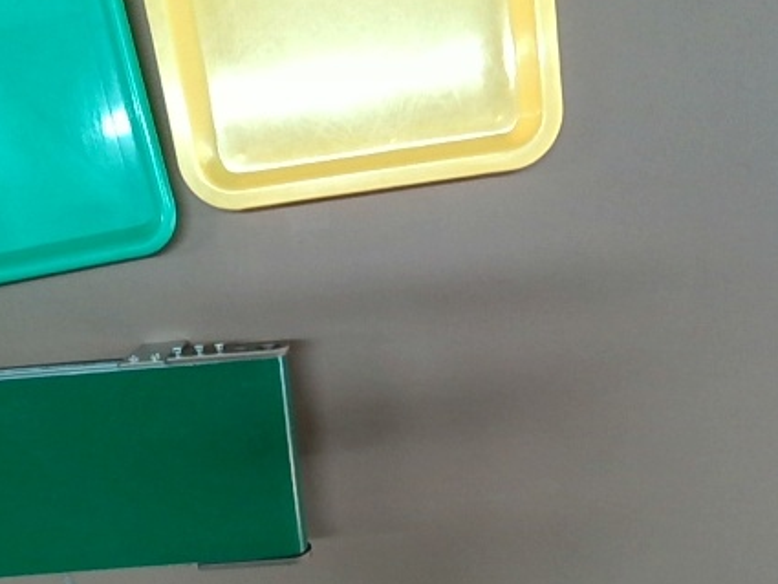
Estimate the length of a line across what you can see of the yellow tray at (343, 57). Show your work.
Actual span ≈ 26.5 cm
Edges: (159, 67), (555, 37)
Span in pixels = √((555 - 159)² + (67 - 37)²) = 397 px
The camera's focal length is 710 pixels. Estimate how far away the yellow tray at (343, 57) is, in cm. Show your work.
Depth = focal length × actual span / span in pixels = 710 × 26.5 / 397 = 47.4 cm
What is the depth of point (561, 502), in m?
0.582
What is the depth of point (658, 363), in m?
0.552
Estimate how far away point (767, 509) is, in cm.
58.6
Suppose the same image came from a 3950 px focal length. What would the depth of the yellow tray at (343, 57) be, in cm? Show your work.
Depth = focal length × actual span / span in pixels = 3950 × 26.5 / 397 = 263.7 cm
